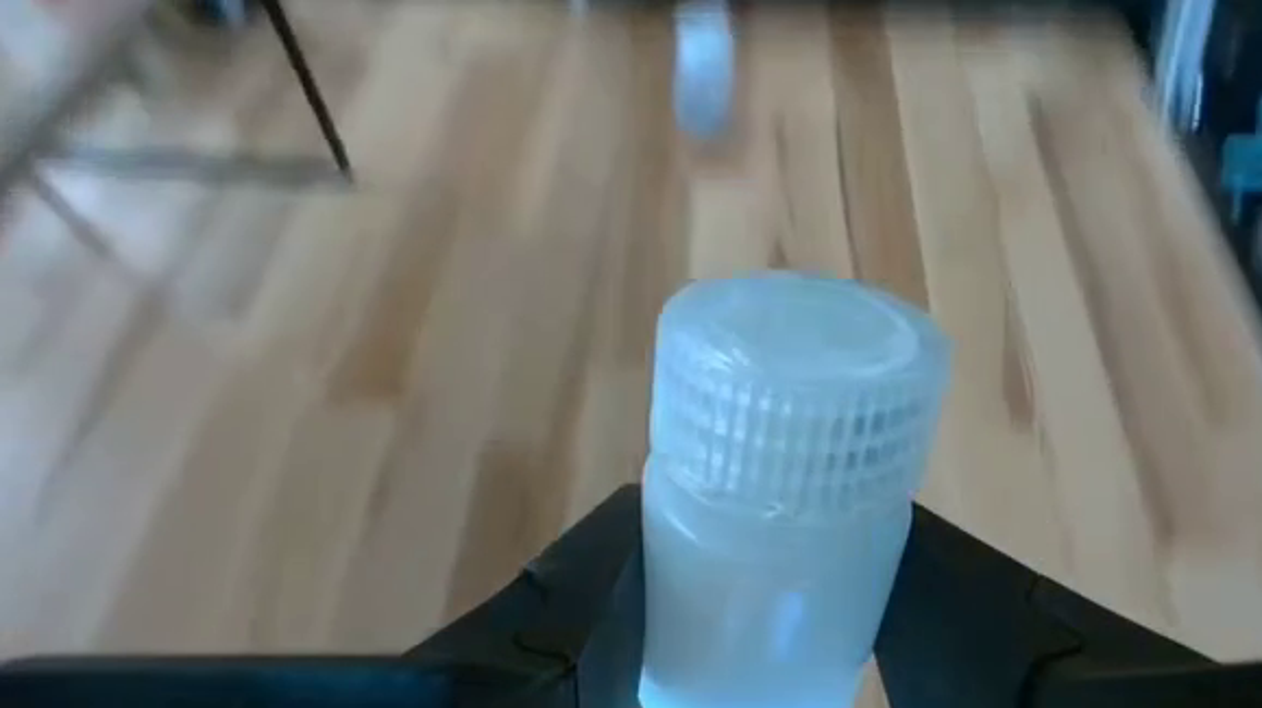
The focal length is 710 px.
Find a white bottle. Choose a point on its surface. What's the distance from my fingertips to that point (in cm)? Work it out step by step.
Where the fingertips would meet: at (767, 521), depth ≈ 11.0 cm
White bottle: at (801, 360), depth ≈ 7.5 cm
Ahead = object depth − fingertip depth = 7.5 − 11.0 = -3.5 cm
Right of the fingertips ≈ 0.0 cm
Down from the fingertips ≈ -2.3 cm
Straight-line distance = √(ahead² + right² + down²) = √((-3.5)² + 0.0² + (-2.3)²) = 4.2 cm
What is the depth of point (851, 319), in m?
0.08
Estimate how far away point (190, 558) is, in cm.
29.2
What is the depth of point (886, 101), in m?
0.47
